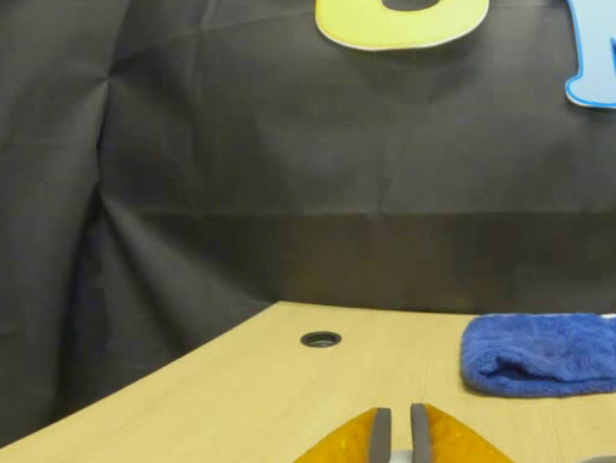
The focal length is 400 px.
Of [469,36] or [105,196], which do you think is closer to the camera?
[469,36]

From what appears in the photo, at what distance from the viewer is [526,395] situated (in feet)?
1.022

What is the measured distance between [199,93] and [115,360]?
0.676 meters

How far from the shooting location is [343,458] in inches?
3.23

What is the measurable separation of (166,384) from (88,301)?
19.44 inches

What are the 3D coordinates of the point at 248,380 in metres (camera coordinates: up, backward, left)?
(-0.185, -0.405, 0.074)

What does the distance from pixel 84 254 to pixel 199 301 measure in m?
0.291

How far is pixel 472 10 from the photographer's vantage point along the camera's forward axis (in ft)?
1.681

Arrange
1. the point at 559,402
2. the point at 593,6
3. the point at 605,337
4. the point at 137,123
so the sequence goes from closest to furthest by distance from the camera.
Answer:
the point at 559,402 < the point at 605,337 < the point at 593,6 < the point at 137,123

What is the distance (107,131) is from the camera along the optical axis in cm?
75.0

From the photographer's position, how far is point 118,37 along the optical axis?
73.6cm

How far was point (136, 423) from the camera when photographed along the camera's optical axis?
0.299 metres

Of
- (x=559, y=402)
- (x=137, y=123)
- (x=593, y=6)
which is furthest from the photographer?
(x=137, y=123)

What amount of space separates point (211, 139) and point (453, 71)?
1.415 ft

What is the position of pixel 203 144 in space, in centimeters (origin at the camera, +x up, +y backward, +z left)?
(17.6, -68.2, 19.6)

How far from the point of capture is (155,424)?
0.987 ft

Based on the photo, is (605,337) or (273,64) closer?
(605,337)

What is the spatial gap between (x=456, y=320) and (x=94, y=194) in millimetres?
758

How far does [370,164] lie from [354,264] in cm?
18.5

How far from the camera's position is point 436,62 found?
1.796 ft

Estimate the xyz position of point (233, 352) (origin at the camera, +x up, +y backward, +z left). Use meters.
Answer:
(-0.176, -0.486, 0.103)

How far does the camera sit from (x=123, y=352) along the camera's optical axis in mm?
791

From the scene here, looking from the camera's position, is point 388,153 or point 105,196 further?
point 105,196
